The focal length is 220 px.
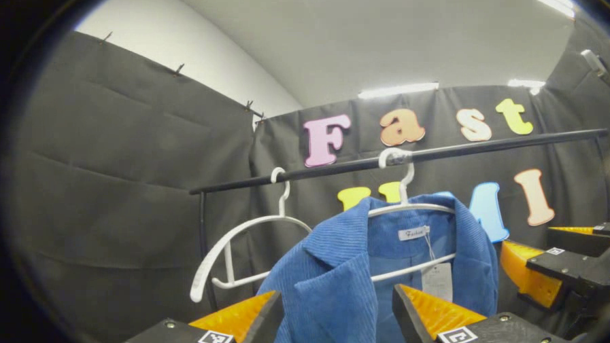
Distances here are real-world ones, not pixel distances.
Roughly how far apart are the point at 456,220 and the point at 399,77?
8.981 ft

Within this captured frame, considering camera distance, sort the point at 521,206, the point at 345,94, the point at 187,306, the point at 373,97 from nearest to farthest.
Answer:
the point at 521,206 < the point at 187,306 < the point at 373,97 < the point at 345,94

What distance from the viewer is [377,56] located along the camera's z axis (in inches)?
83.36

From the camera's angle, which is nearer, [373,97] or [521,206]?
[521,206]

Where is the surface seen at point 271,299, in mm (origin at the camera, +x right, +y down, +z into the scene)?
(-26, 99, 125)

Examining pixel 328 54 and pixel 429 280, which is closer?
pixel 429 280

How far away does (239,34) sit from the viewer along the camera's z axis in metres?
1.860

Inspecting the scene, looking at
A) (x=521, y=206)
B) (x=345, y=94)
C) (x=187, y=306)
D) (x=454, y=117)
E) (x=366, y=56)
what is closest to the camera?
(x=521, y=206)

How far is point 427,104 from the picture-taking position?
104.8cm

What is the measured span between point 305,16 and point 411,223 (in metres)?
2.296

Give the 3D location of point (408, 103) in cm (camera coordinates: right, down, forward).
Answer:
(58.5, -45.5, 109.8)

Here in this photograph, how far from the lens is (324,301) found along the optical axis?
7.27 inches

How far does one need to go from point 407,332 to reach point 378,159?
27.1 centimetres

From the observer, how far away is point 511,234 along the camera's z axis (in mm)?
566

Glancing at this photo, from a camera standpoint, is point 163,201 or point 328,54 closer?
point 163,201

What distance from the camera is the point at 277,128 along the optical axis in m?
1.390

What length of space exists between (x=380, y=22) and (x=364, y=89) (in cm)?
119.7

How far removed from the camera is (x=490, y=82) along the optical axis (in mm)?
1882

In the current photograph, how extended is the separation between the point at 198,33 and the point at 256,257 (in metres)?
2.145

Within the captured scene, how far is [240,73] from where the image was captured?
196.3cm

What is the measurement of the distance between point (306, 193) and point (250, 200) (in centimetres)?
34.2

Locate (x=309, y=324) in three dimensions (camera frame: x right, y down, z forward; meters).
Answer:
(-0.003, 0.198, 0.193)

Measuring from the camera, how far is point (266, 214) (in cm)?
114.3
